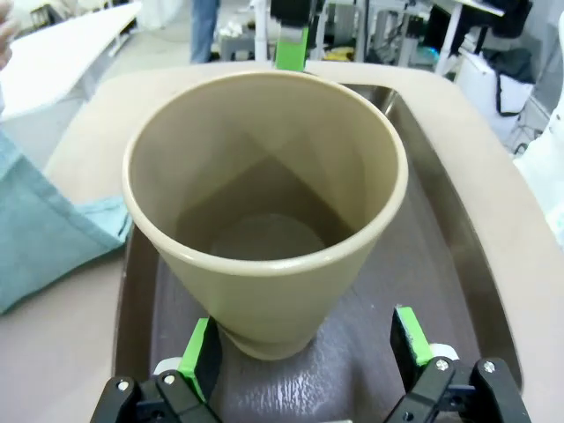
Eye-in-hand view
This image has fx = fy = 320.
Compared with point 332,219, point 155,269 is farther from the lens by 107 millimetres.
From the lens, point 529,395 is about 180 millimetres away.
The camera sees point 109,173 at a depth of 317 millimetres.
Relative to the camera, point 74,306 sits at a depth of 224 millimetres.
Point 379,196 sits 100 millimetres from the camera.
